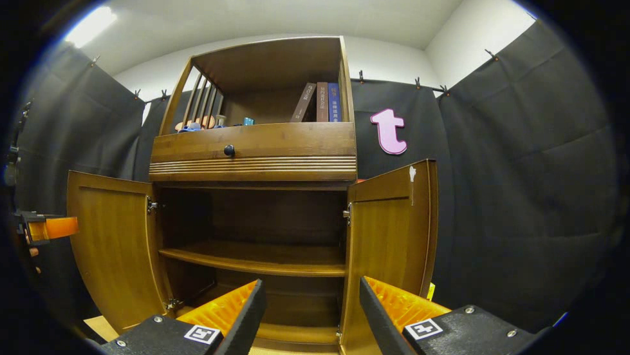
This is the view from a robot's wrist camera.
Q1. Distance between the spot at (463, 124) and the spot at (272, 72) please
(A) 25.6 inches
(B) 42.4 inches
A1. (B)

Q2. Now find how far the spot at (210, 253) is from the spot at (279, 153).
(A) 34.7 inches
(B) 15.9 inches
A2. (B)

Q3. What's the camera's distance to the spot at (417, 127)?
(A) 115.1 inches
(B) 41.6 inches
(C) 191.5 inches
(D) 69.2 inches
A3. (B)

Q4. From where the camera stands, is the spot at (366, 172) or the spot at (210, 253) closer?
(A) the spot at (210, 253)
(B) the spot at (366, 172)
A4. (A)

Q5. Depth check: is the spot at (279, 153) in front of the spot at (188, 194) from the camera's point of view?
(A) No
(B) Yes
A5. (B)

